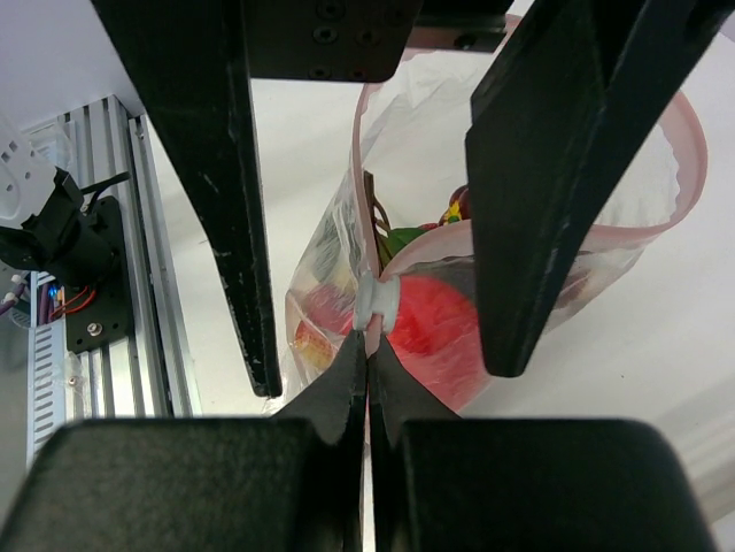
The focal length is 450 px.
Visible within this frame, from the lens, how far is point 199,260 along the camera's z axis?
49.6 centimetres

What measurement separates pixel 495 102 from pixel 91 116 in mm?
727

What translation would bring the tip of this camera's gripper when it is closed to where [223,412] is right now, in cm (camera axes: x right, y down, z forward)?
(-13.5, 10.1, 26.2)

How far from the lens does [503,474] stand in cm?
3.1

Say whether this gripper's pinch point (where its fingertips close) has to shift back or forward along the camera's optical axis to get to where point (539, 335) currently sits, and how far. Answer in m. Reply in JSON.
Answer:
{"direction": "back", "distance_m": 0.050}

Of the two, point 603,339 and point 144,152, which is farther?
point 144,152

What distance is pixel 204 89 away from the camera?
61mm

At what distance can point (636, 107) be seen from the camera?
7.3 centimetres

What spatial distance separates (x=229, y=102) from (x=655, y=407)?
405 millimetres

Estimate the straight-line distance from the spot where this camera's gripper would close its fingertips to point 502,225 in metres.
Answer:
0.07

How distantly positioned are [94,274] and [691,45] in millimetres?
542

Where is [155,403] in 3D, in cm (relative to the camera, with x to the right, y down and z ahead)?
(-20.7, 11.6, 42.6)

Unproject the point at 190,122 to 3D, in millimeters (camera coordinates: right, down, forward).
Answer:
(-25, -22, 63)

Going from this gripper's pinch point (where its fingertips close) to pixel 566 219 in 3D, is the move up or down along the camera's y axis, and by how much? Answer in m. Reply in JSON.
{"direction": "up", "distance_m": 0.031}

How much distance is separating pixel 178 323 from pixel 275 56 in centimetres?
41.0

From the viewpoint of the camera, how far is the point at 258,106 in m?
0.60

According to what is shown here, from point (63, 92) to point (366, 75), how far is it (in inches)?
28.10

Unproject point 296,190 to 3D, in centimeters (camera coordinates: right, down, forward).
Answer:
(-8.7, -10.5, 52.1)

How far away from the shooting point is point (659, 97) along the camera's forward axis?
7.2 cm

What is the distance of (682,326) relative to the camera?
384 mm

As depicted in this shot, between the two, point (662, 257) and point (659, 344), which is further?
point (662, 257)

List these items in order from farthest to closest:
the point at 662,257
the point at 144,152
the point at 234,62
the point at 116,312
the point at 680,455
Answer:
1. the point at 144,152
2. the point at 116,312
3. the point at 662,257
4. the point at 680,455
5. the point at 234,62

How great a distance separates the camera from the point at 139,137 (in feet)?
2.06

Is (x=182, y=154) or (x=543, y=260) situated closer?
(x=182, y=154)

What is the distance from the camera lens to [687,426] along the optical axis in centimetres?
34.8

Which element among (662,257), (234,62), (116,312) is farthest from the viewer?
(116,312)
